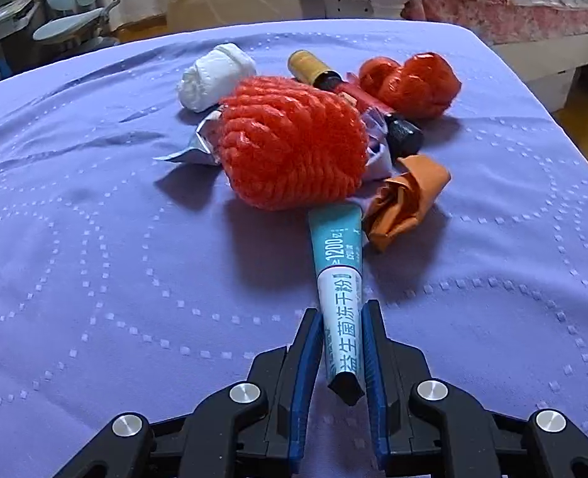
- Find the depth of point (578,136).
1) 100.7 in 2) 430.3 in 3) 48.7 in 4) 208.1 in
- 3) 48.7 in
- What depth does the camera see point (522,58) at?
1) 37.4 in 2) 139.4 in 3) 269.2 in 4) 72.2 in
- 1) 37.4 in
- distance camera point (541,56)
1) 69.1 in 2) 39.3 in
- 2) 39.3 in
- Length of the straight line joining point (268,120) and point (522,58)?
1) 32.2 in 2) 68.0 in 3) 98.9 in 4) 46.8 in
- 4) 46.8 in
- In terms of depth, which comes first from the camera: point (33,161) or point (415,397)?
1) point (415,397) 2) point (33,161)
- 1) point (415,397)
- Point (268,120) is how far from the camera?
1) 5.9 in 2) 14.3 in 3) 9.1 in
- 1) 5.9 in
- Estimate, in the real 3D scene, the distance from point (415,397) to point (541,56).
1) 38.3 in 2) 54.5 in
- 2) 54.5 in
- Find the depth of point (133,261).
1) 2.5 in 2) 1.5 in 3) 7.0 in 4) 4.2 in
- 3) 7.0 in
